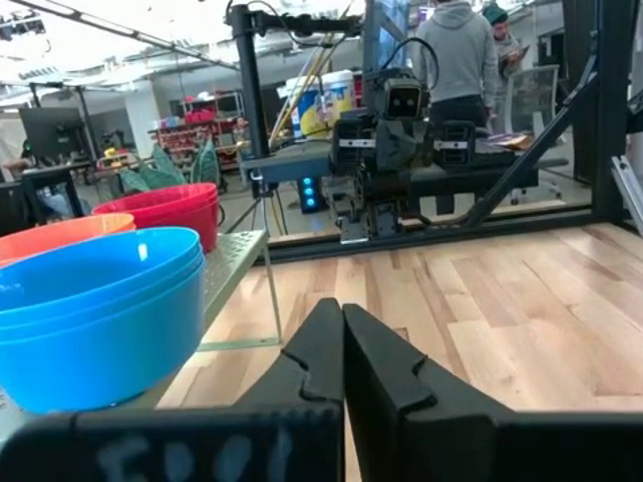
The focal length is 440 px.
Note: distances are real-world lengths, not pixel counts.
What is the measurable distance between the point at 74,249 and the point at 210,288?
0.114 m

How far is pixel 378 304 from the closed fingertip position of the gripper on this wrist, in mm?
536

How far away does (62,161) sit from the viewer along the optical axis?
15.665 feet

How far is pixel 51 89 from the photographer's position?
4986mm

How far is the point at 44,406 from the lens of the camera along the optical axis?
0.610 ft

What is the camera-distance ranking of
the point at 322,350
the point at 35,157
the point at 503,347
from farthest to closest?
the point at 35,157 > the point at 503,347 > the point at 322,350

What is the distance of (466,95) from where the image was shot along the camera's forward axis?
3.338m

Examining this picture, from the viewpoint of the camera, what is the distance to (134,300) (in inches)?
7.25

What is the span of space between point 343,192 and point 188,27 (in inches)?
205.05

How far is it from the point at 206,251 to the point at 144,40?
5502 millimetres

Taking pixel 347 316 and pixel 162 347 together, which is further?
pixel 162 347

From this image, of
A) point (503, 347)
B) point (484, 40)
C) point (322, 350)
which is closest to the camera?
point (322, 350)

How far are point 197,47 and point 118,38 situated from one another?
0.907 metres

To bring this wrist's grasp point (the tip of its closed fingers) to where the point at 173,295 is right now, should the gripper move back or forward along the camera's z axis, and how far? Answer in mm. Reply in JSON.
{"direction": "forward", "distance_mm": 95}

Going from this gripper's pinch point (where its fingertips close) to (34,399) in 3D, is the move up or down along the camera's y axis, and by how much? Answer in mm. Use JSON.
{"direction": "down", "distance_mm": 49}

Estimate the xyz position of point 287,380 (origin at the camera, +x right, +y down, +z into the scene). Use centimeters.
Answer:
(-0.5, 2.1, 6.5)

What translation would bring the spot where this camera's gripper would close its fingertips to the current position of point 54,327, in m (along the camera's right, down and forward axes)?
(-0.112, 0.014, 0.057)

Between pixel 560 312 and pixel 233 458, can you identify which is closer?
pixel 233 458

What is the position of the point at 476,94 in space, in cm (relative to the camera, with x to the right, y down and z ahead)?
(117.0, -111.3, 333.9)

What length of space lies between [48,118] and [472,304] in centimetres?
536.3

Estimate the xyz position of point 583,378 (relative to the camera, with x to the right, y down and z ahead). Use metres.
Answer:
(0.248, 0.131, 0.416)

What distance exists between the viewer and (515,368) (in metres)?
0.446

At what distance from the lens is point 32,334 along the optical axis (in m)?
0.165

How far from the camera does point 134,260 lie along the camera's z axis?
271 mm

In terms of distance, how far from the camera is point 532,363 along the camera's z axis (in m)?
0.450

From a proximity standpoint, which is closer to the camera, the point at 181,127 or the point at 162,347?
the point at 162,347

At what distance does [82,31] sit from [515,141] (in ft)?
17.491
